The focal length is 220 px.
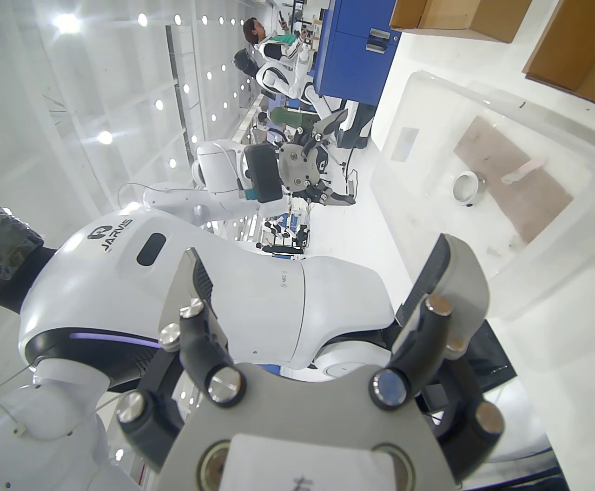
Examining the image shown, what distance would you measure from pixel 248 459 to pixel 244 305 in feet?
1.180

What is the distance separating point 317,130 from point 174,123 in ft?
17.657

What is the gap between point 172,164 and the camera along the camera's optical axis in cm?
460.4

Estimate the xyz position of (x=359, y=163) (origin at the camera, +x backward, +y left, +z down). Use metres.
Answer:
(-2.476, -0.608, -0.790)

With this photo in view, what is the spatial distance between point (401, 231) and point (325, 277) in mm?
178

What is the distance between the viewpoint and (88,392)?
0.866 ft

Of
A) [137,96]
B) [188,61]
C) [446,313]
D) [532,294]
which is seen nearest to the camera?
[446,313]

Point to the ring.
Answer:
(467, 185)

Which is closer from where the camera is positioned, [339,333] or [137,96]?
[339,333]

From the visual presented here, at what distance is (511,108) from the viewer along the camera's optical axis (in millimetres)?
263

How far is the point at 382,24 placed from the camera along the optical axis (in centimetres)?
109.2

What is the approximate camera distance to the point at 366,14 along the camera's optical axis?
3.480ft

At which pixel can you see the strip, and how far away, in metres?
(525,169), 0.244 metres

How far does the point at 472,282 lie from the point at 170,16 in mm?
5907

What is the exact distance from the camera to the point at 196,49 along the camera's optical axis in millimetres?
4448

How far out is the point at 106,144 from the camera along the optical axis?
10.184ft

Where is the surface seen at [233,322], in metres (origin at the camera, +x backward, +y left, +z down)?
(-0.369, 0.119, 0.147)

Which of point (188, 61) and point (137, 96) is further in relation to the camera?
point (188, 61)

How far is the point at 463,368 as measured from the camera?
71 mm
